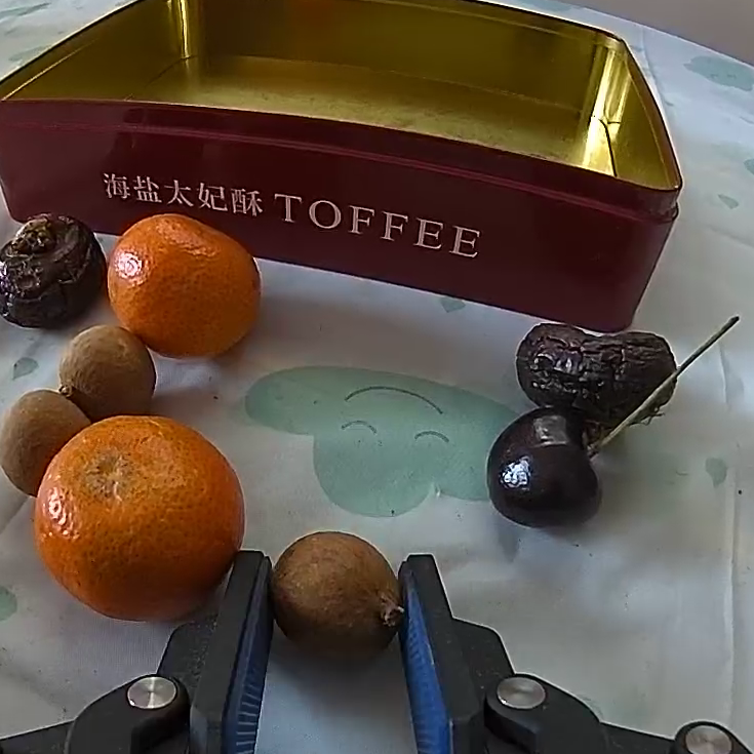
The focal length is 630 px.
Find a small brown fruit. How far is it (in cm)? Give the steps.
Location: (333, 593)
Edge pixels: (336, 532), (336, 658)
Span in pixels = 658 − 532 = 126 px
Real span ≈ 2.3 cm
Depth = focal length × real span ÷ span in pixels = 630 × 2.3 ÷ 126 = 11.5 cm
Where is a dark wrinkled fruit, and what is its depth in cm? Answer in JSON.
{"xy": [48, 273], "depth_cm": 16.5}
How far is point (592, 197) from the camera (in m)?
0.151
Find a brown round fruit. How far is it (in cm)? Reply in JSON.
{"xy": [106, 370], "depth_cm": 13.9}
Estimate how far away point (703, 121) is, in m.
0.307
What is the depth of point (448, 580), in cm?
13.1
